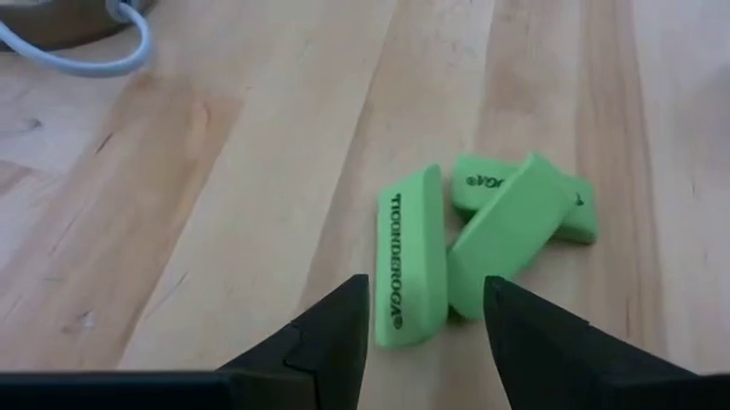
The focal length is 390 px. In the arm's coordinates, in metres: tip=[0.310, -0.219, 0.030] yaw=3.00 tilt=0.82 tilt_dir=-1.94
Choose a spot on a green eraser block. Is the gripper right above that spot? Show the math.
Green eraser block: at (410, 284)
Where the gripper would land: (427, 290)
Offset right in the picture ≈ -0.004 m
Offset up in the picture ≈ 0.002 m
Picture right, in the arm's axes = (cos(yaw), sin(yaw)) = (cos(3.00), sin(3.00)) = (-0.990, 0.141)
Picture up, in the arm's axes = (-sin(yaw), cos(yaw)) = (-0.141, -0.990)
Move = offset right × picture right + offset up × picture up = -0.004 × (-0.990, 0.141) + 0.002 × (-0.141, -0.990) = (0.004, -0.003) m
Goal = tip + move = (0.310, -0.219) + (0.004, -0.003) = (0.314, -0.222) m
Length of the move = √(0.004² + (-0.003)²) = 0.005 m
Lined up (within 0.02 m)? 0.005 < 0.02, so yes
